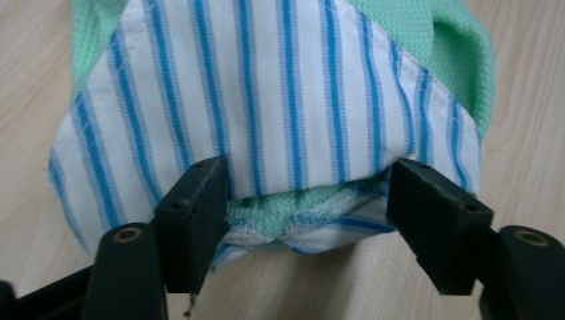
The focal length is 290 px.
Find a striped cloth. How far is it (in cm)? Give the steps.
Location: (275, 84)
Endpoints: (58, 135), (432, 76)
Size in pixels = sqrt((432 - 58)**2 + (135 - 76)**2) = 379 px
Physical size ~ 11.4 cm
Distance from the camera = focal length * physical size / size in pixels = 290 * 11.4 / 379 = 8.7 cm
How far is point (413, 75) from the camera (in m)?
0.088
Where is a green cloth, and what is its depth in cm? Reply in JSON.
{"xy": [441, 38], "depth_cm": 12.4}
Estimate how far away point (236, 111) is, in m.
0.095
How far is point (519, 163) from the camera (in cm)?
13.1
